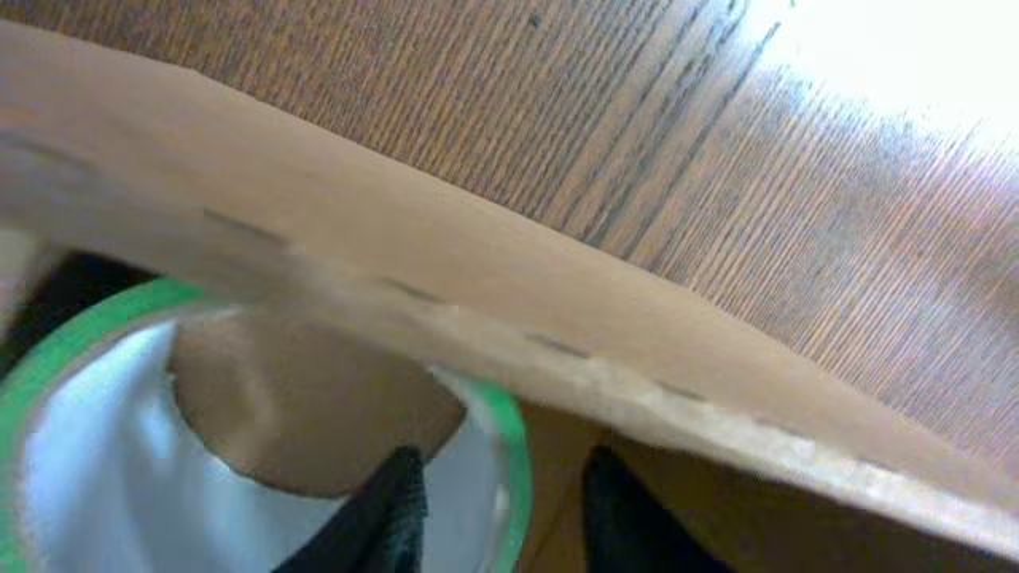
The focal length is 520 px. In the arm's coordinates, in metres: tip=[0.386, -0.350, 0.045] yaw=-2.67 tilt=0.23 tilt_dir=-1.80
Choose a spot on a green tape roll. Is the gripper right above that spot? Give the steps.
Green tape roll: pixel (72, 344)
Where the gripper would land: (479, 359)
Gap right in the picture ≈ -0.080 m
Gap up in the picture ≈ 0.021 m
Picture right, in the arm's axes = (cos(yaw), sin(yaw)) = (cos(-2.67), sin(-2.67)) = (-0.891, -0.454)
Picture up, in the arm's axes = (-sin(yaw), cos(yaw)) = (0.454, -0.891)
Move = gap right × picture right + gap up × picture up = -0.080 × (-0.891, -0.454) + 0.021 × (0.454, -0.891) = (0.081, 0.018) m
New position = tip + move = (0.386, -0.350) + (0.081, 0.018) = (0.467, -0.332) m
Distance to move = √(0.081² + 0.018²) = 0.083 m
Lined up (within 0.02 m)? 0.083 ≥ 0.02, so no
